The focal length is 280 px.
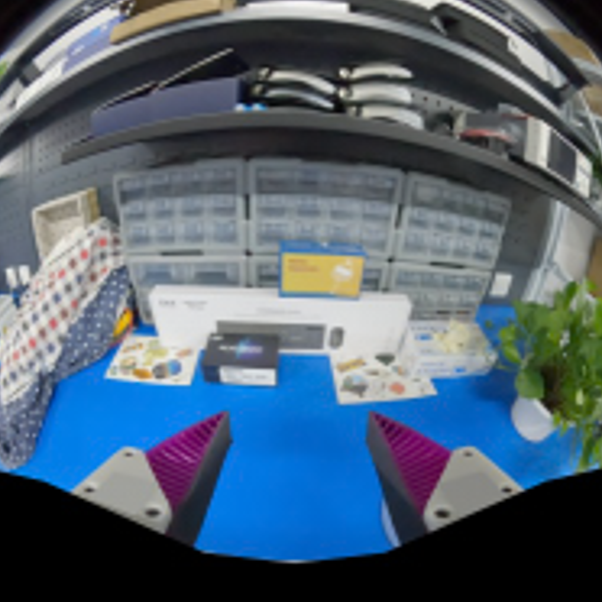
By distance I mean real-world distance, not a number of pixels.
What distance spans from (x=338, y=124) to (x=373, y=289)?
363mm

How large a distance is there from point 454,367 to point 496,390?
0.135 m

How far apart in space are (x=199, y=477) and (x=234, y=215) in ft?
1.574

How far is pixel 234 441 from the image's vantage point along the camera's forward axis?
413 mm

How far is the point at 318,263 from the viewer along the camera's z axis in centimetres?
48.9

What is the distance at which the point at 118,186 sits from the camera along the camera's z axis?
446mm

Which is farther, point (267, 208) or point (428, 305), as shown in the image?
point (428, 305)

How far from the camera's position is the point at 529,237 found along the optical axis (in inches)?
26.74

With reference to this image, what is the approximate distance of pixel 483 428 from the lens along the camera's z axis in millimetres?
422

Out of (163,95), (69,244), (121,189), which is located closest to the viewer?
(163,95)

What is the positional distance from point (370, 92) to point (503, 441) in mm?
679

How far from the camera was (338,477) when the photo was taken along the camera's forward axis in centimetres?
36.5

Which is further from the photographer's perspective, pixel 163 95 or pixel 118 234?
pixel 118 234

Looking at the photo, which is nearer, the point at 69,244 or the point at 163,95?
the point at 163,95

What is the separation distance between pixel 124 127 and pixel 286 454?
0.600 m

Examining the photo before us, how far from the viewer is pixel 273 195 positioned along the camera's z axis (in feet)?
1.589

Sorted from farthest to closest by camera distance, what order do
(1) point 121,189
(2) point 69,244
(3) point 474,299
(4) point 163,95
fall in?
(3) point 474,299, (2) point 69,244, (1) point 121,189, (4) point 163,95

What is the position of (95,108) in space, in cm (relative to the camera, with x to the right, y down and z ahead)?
(-41.9, -40.2, 34.5)

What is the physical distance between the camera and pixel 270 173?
458 mm

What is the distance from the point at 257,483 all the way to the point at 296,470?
0.206ft

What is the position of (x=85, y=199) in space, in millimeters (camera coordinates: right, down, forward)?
(-557, -270, 536)

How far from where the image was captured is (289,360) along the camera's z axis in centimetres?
58.0

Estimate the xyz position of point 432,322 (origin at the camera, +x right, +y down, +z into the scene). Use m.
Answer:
(0.306, 0.048, 0.610)
